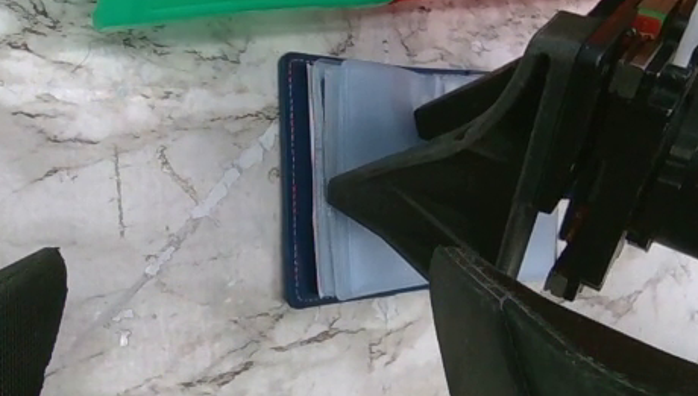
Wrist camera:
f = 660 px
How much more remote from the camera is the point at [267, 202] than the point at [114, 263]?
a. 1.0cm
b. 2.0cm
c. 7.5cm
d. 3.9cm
d

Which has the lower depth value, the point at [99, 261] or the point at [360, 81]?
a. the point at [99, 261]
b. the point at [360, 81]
a

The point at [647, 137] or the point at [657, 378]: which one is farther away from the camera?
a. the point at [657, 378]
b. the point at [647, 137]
b

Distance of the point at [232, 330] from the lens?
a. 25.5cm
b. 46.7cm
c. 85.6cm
a

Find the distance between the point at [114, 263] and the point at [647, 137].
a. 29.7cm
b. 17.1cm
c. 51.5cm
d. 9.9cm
b

